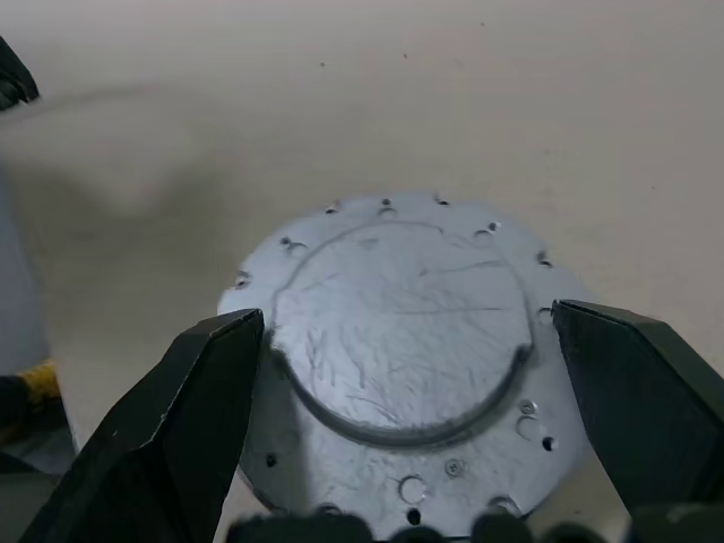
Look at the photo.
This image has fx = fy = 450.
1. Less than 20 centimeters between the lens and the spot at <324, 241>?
yes
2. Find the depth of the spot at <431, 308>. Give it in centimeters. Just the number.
10
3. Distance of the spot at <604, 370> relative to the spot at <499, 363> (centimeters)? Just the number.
2
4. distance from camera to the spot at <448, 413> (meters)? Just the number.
0.08
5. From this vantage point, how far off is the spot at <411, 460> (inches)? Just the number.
3
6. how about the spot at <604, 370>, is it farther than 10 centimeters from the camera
no
